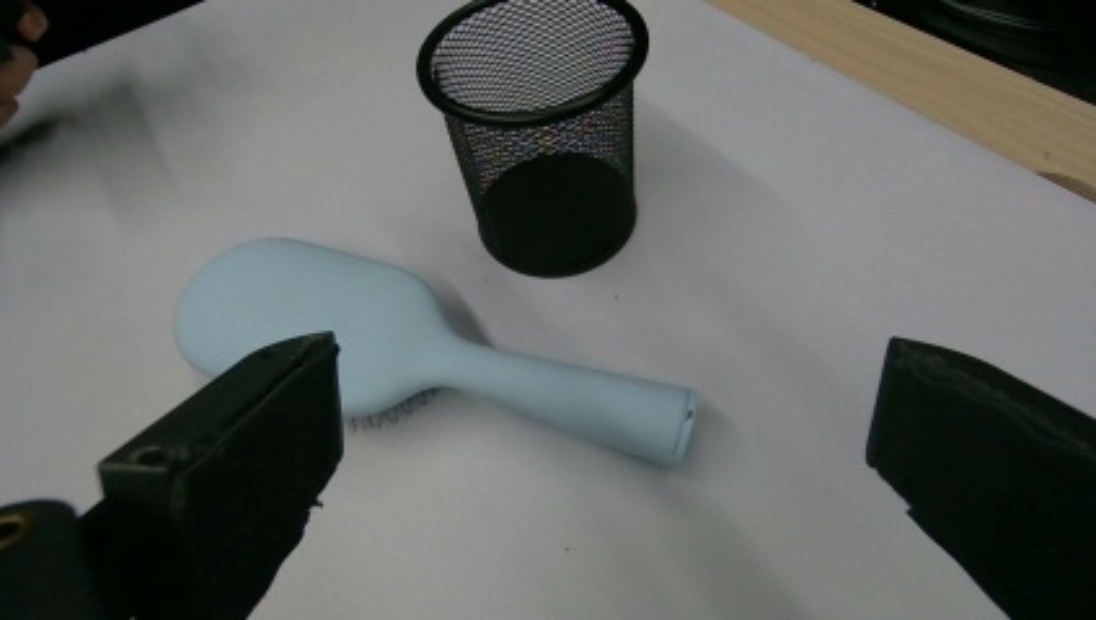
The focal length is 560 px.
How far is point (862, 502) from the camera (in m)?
0.20
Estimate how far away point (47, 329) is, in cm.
30.1
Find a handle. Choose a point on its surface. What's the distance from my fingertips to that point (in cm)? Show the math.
Where the fingertips would meet: pixel (591, 353), depth ~ 11.2 cm
Handle: pixel (629, 412), depth ~ 20.4 cm
Ahead = object depth - fingertip depth = 20.4 - 11.2 = 9.2 cm
Right of the fingertips ~ 2.1 cm
Down from the fingertips ~ 2.8 cm
Total distance = sqrt(ahead**2 + right**2 + down**2) = sqrt(9.2**2 + 2.1**2 + 2.8**2) = 9.8 cm
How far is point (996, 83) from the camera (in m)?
0.32
